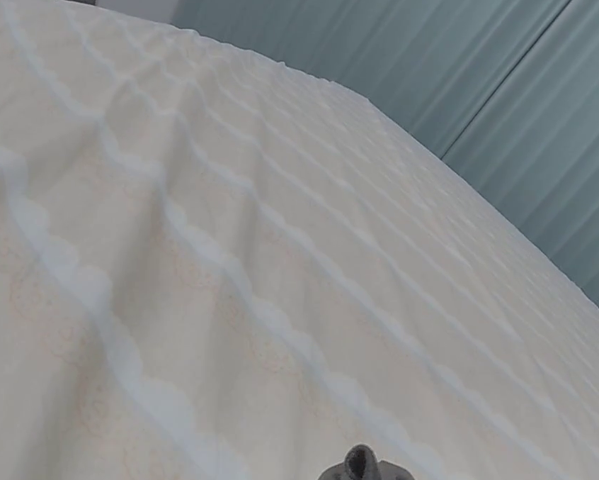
### Work out how far the surface at column 436, row 220 is from the surface at column 505, row 240.
316 mm

### Estimate how far from the lens the surface at column 109, row 67 is.
336 mm

### Can you estimate how far the surface at column 139, row 367 is from the surface at column 272, row 230?
139 mm

### Looking at this photo, would you say the surface at column 255, row 330 is nearer to the camera than the surface at column 573, row 47? (Y/N)
Y

### how far away is the surface at column 436, row 220 from the camera in this shot
498 mm

